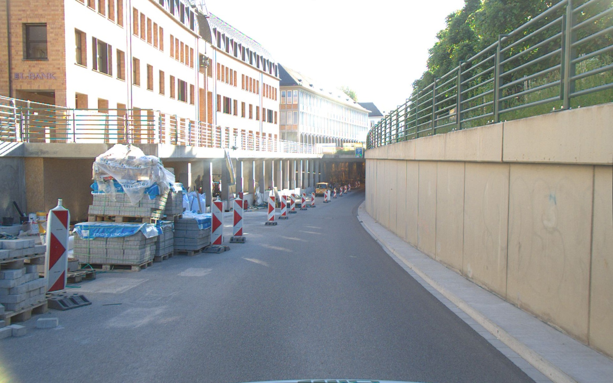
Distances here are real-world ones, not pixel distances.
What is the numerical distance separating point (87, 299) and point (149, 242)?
2980 millimetres

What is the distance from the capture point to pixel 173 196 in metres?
10.8

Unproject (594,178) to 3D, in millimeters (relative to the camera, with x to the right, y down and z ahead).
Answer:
(2626, -85, 4794)

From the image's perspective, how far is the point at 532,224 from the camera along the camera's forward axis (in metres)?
6.13

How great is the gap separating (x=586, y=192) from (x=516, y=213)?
1.67 meters

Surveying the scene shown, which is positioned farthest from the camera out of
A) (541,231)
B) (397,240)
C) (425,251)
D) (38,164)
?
(38,164)

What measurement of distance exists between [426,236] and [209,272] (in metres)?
5.18

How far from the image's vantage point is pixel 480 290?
7.39 meters

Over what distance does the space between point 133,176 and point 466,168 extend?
20.7 feet

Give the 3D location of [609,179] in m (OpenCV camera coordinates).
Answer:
(2.63, -0.07, 4.54)

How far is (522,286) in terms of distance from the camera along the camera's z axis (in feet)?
21.0

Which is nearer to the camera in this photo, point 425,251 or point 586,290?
point 586,290

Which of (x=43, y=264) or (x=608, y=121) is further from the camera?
(x=43, y=264)

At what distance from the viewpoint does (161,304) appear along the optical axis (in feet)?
22.4

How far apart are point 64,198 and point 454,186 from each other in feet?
56.0

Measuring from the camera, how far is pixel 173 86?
51.3m

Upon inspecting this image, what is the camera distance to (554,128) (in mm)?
5413

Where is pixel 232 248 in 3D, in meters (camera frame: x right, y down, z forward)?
(-2.03, 1.48, 13.22)

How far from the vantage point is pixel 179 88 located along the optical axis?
52.7 metres

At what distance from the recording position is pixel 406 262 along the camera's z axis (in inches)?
438

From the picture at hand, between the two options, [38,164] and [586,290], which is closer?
[586,290]

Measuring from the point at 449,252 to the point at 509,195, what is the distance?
321cm

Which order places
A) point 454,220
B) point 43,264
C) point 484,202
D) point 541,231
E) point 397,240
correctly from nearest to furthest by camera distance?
point 541,231 < point 43,264 < point 484,202 < point 454,220 < point 397,240
